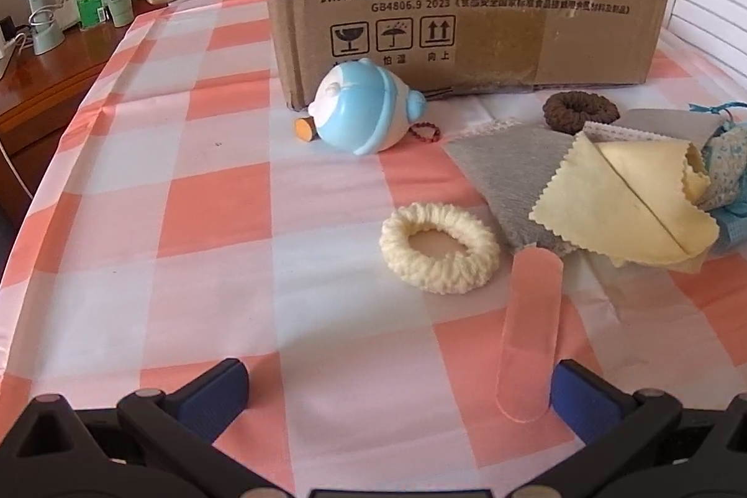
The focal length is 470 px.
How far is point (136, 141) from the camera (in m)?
0.24
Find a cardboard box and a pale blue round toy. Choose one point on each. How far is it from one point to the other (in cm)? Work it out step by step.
Cardboard box: at (462, 9), depth: about 22.8 cm
Pale blue round toy: at (362, 110), depth: about 20.3 cm
Difference across the image: about 8.6 cm
Depth difference = 22.8 - 20.3 = 2.5 cm
Distance = sqrt(difference across the image^2 + depth difference^2) = sqrt(8.6^2 + 2.5^2) = 9.0 cm
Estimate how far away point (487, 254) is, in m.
0.17
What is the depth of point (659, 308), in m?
0.17
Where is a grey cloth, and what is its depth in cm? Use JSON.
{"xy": [510, 163], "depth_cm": 20.3}
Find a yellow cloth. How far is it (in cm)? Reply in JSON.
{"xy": [617, 200], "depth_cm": 17.7}
